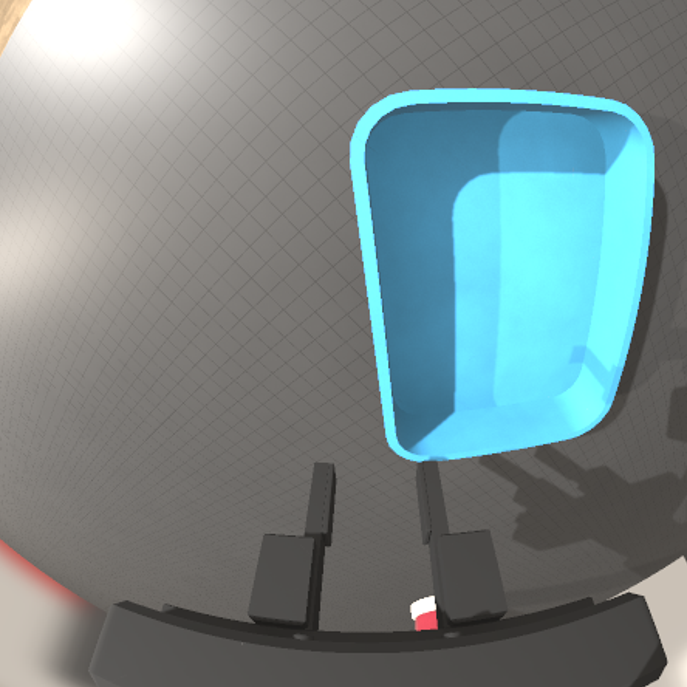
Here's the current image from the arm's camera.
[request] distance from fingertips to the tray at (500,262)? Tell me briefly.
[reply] 11.1 cm away.
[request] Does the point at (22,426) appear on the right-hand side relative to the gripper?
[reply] No
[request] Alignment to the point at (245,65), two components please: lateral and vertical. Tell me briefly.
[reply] Move 5.8 cm left and 15.1 cm up.
